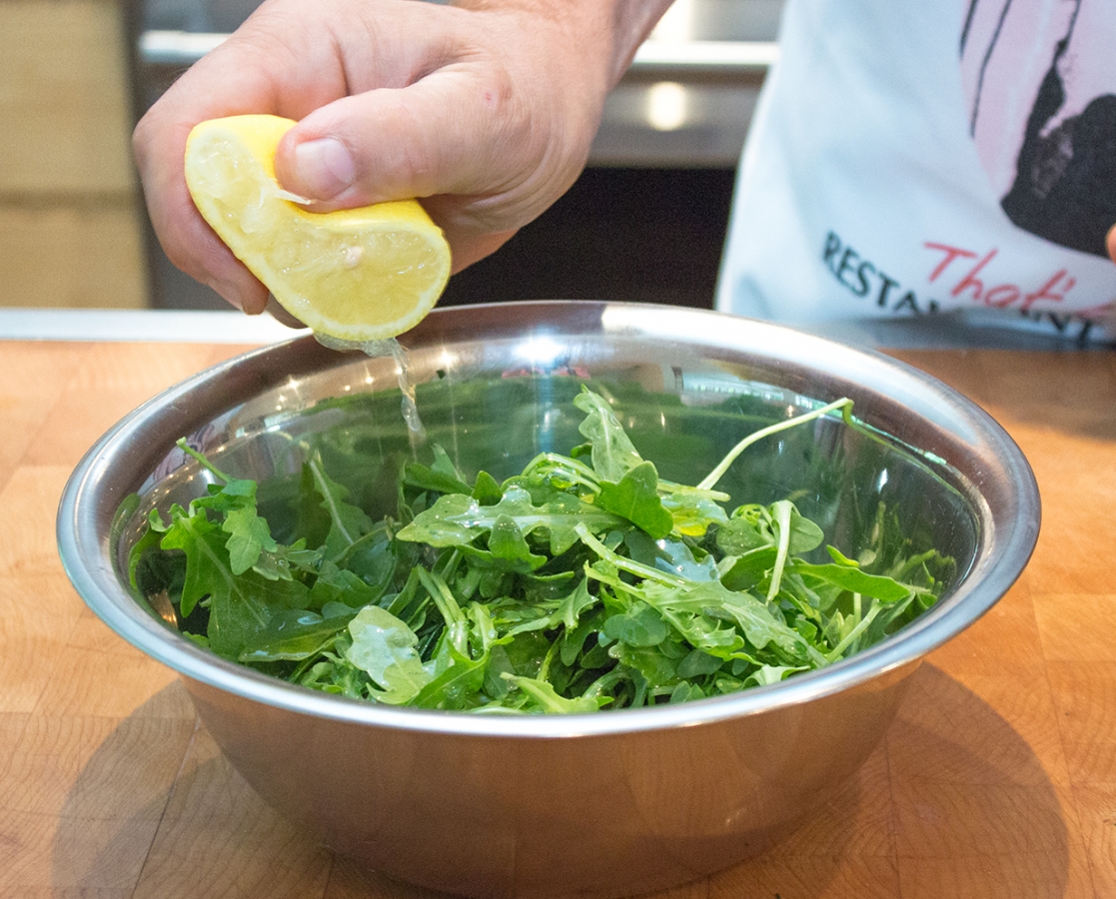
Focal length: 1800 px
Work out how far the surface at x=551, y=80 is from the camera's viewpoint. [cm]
58.5 cm
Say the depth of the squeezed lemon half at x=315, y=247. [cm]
49.0 cm
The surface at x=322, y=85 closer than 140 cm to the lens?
Yes
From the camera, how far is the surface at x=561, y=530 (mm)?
492 mm
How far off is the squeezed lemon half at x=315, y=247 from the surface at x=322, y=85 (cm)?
9.0 cm
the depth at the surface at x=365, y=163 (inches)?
19.1 in
